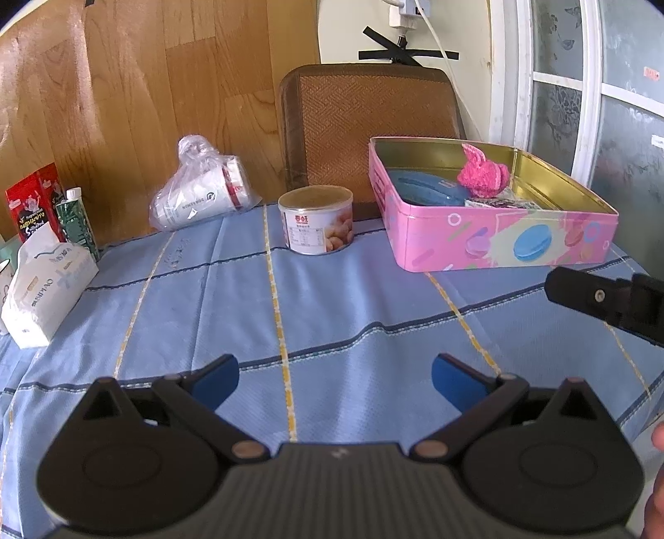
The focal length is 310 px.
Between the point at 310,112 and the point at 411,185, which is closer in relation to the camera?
the point at 411,185

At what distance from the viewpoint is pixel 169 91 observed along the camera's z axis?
1.241ft

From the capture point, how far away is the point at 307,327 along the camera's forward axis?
24.5 cm

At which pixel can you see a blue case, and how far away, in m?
(432, 191), 0.361 m

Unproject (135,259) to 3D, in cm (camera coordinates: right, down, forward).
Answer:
(-29.0, -3.6, 36.7)

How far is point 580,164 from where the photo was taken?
404 mm

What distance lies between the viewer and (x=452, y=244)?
0.895ft

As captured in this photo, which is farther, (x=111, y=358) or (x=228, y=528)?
(x=111, y=358)

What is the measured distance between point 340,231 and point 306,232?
3.6 centimetres

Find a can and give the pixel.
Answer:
(316, 220)

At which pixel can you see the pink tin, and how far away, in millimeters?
(498, 241), 270 millimeters

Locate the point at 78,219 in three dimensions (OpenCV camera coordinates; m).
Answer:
(-0.404, -0.101, 0.342)

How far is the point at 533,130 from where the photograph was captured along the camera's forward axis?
533mm

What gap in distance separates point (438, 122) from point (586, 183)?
0.310 metres

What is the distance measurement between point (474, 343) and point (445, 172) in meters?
0.395

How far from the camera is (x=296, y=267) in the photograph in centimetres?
31.4

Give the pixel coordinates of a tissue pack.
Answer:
(46, 286)

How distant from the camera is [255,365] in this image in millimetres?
217

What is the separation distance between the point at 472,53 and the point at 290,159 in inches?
18.66

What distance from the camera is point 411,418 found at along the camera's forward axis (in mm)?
176

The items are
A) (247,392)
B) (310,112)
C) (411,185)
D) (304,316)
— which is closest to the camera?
(247,392)
